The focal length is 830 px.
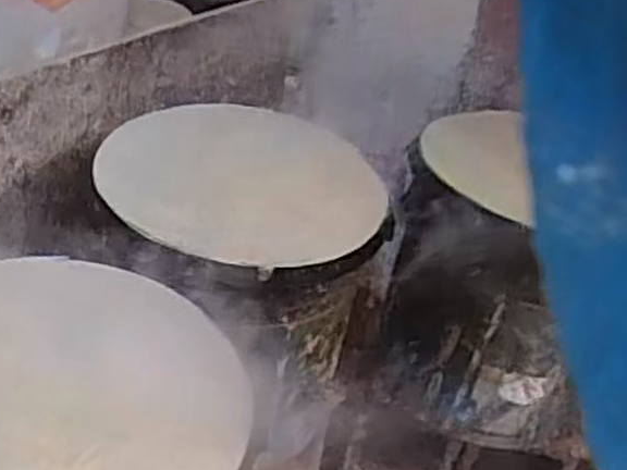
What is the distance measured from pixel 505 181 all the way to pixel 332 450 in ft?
1.952

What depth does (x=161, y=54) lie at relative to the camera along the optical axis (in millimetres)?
1459

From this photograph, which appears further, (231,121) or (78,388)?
(231,121)

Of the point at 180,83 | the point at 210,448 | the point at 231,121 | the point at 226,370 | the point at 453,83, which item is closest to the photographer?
the point at 210,448

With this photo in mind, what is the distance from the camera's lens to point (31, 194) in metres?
1.310

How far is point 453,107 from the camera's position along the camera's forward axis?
1.774 m

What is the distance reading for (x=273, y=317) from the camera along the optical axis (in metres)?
1.042

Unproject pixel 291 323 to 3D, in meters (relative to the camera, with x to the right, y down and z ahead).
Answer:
(-0.029, 0.115, 1.074)

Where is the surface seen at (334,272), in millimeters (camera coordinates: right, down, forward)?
(26, 47, 1040)

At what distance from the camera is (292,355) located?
1.125m

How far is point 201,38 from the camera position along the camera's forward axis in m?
1.522

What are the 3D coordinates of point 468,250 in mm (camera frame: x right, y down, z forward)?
(220, 24, 1227)

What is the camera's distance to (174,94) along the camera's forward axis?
1537mm

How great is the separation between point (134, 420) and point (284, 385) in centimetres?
44.7

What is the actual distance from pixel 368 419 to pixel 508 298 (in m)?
0.356

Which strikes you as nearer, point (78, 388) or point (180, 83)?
point (78, 388)

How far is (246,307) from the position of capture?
0.997 metres

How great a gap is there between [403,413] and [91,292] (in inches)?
29.68

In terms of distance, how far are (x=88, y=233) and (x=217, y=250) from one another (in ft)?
1.583

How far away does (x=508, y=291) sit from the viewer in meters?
1.248

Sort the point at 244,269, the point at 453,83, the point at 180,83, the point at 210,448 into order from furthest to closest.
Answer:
the point at 453,83 > the point at 180,83 > the point at 244,269 > the point at 210,448

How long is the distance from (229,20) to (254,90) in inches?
6.80

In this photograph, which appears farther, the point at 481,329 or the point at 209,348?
the point at 481,329
